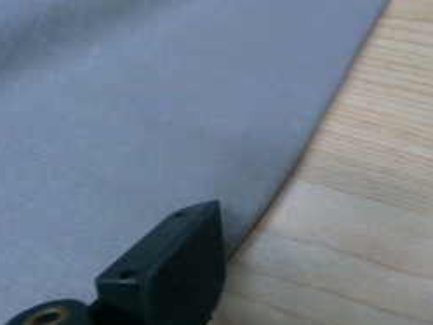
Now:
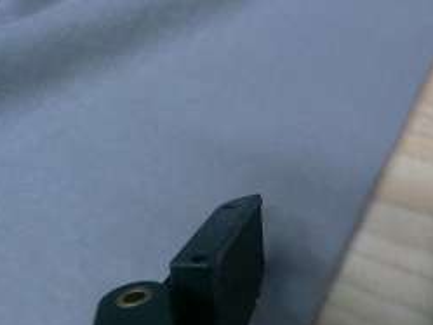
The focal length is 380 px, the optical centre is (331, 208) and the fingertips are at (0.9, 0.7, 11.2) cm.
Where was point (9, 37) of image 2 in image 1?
out of view
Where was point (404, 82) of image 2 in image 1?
[313, 97]
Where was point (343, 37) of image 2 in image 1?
[252, 48]
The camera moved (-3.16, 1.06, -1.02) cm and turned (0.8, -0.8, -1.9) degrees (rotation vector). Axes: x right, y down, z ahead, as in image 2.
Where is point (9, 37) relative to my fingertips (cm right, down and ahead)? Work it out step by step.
Same point in image 1: out of view, so can't triangulate
Depth ≈ 14.7 cm
Right of the camera ≈ -12.6 cm
Down from the camera ≈ -6.7 cm
From the fingertips = (right, down, depth) - fingertips = (-12.6, -6.7, 14.7) - (0.9, 0.7, 11.2) = (-13.5, -7.4, 3.5) cm
Between the fingers? no
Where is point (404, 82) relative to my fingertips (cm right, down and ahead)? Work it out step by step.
Same point in image 1: (313, 97)
Lens distortion: small
Corrected for the turn = (313, 97) rotated by (-0.8, 0.8, 1.9) degrees = (322, 102)
Disparity in x = 322 - 404 = -82 px
Pixels from centre = 322 - 331 = -9 px
Depth = (focal length * move right - pixels from centre * move ahead) / disparity = (380 * (-3.16) - (-9) * (-1.02)) / (-82) = (-1200.8 - 9.18) / (-82) = -1209.98 / (-82) = 14.8 cm
Right of the camera = (x - centre x) * depth / focal length = (404 - 331) * 14.8 / 380 = 2.8 cm
Down from the camera = (y - centre y) * depth / focal length = (82 - 208) * 14.8 / 380 = -4.9 cm
From the fingertips = (right, down, depth) - fingertips = (2.8, -4.9, 14.8) - (0.9, 0.7, 11.2) = (1.9, -5.6, 3.6) cm
Between the fingers? no
